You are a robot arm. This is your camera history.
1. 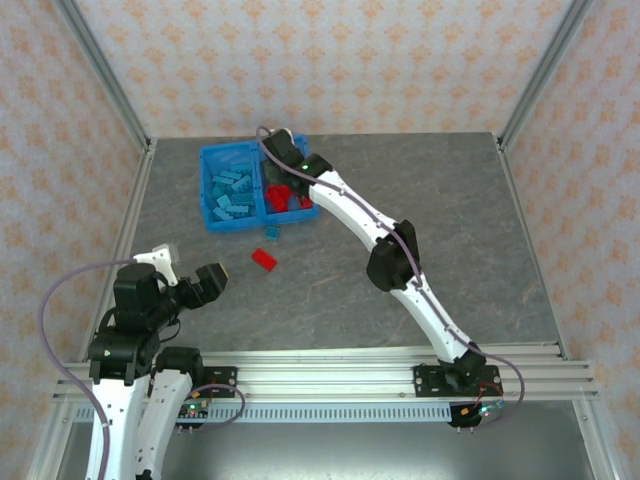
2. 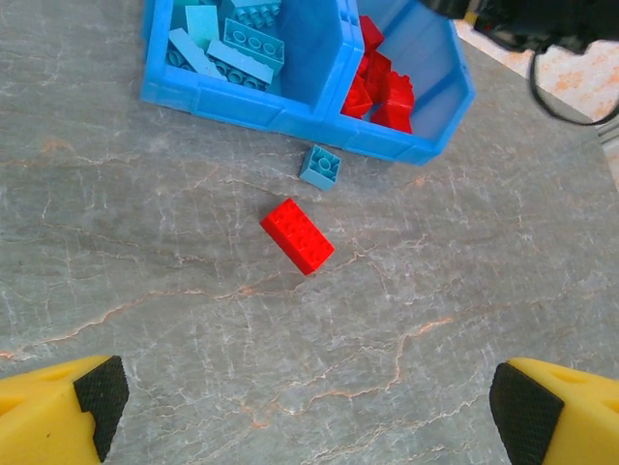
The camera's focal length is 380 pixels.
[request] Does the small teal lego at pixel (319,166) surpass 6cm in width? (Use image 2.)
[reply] No.
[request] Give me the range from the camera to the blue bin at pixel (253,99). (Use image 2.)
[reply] I'd say 31.5cm.
